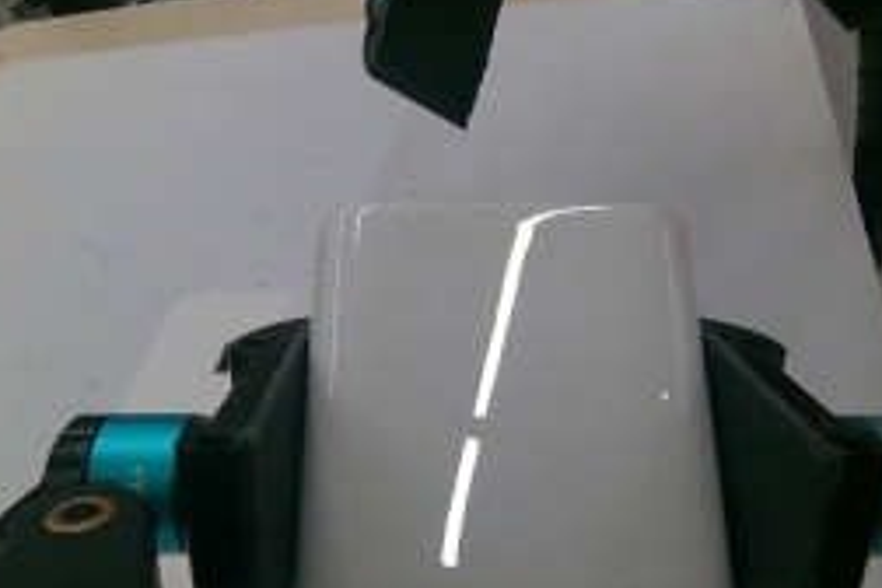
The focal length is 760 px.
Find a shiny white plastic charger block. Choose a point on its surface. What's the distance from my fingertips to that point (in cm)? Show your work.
Where the fingertips would meet: at (500, 413), depth ≈ 11.2 cm
Shiny white plastic charger block: at (509, 491), depth ≈ 9.1 cm
Forward = object depth − fingertip depth = 9.1 − 11.2 = -2.1 cm
Right of the fingertips ≈ -0.1 cm
Down from the fingertips ≈ 0.8 cm
Straight-line distance = √(forward² + right² + down²) = √((-2.1)² + (-0.1)² + 0.8²) = 2.2 cm
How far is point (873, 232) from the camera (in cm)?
25.4
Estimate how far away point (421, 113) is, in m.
0.387
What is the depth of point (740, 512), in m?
0.089
